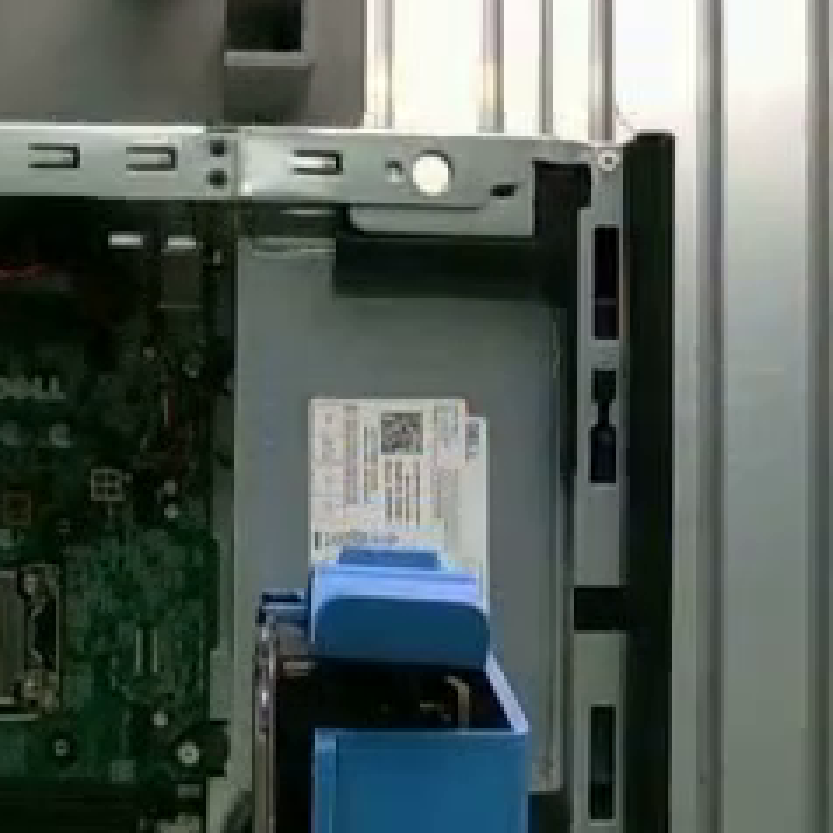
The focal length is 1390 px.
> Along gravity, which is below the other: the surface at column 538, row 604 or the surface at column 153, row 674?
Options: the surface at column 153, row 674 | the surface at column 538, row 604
the surface at column 153, row 674
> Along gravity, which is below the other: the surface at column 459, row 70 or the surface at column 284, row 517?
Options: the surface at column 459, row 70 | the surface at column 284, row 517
the surface at column 459, row 70
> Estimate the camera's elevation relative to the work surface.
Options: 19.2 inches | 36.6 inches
19.2 inches
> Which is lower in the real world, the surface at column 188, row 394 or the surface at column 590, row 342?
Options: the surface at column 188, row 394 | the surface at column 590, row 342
the surface at column 188, row 394
